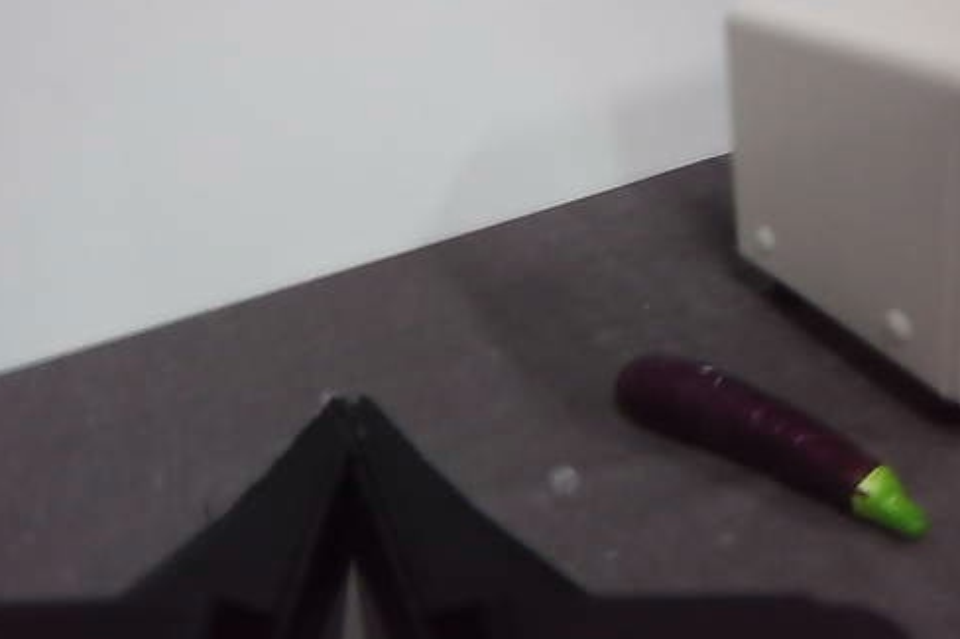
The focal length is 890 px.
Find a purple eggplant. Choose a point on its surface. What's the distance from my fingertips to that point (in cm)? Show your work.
Where the fingertips would meet: at (356, 461), depth ≈ 12.3 cm
Purple eggplant: at (756, 435), depth ≈ 45.3 cm
Ahead = object depth − fingertip depth = 45.3 − 12.3 = 33.0 cm
Right of the fingertips ≈ 20.4 cm
Down from the fingertips ≈ 6.6 cm
Straight-line distance = √(ahead² + right² + down²) = √(33.0² + 20.4² + 6.6²) = 39.4 cm
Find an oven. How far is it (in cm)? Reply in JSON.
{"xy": [854, 166], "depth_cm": 46.2}
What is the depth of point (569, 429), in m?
0.532
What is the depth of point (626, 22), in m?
0.767
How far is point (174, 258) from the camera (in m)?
0.768
